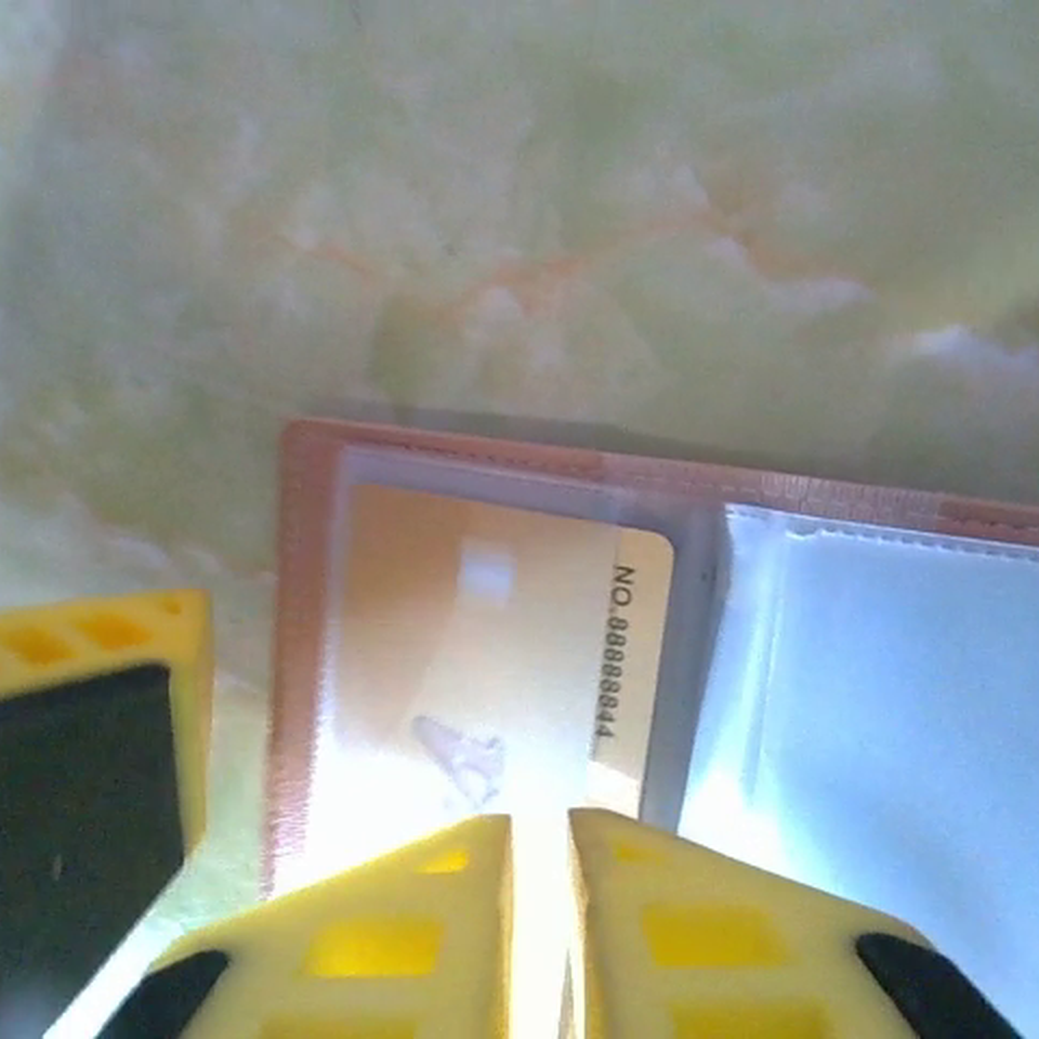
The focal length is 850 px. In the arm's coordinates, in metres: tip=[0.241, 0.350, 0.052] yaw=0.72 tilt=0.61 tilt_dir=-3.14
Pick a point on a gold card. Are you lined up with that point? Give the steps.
Gold card: pixel (475, 628)
Going straight down, the gripper lands at: (632, 770)
Offset right in the image ≈ -0.025 m
Offset up in the image ≈ 0.019 m
Image right, in the arm's axes = (cos(yaw), sin(yaw)) = (cos(0.72), sin(0.72)) = (0.752, 0.659)
Image up, in the arm's axes = (-sin(yaw), cos(yaw)) = (-0.659, 0.752)
Move = offset right × image right + offset up × image up = -0.025 × (0.752, 0.659) + 0.019 × (-0.659, 0.752) = (-0.031, -0.002) m
New position = tip + move = (0.241, 0.350) + (-0.031, -0.002) = (0.210, 0.348) m
Length of the move = √((-0.031)² + (-0.002)²) = 0.031 m
Lined up (within 0.02 m)? 0.031 ≥ 0.02, so no
